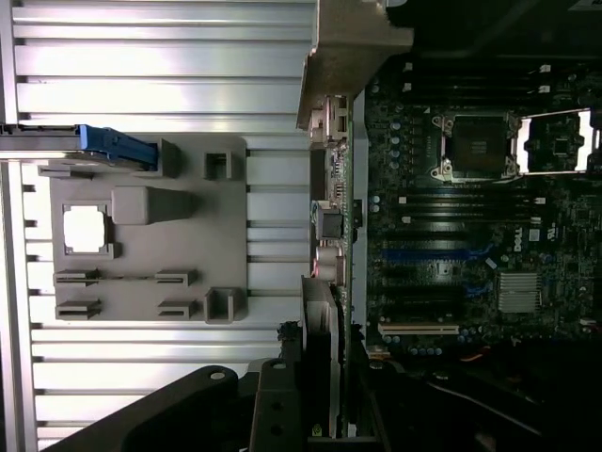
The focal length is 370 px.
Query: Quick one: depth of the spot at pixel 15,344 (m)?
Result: ~0.431 m
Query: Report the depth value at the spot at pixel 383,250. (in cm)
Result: ~40.4 cm
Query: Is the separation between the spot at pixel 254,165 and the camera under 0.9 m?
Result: Yes
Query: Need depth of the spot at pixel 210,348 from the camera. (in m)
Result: ~0.432 m
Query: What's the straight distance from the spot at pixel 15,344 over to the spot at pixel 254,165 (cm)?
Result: ~35.1 cm
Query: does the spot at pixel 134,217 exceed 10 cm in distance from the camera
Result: Yes
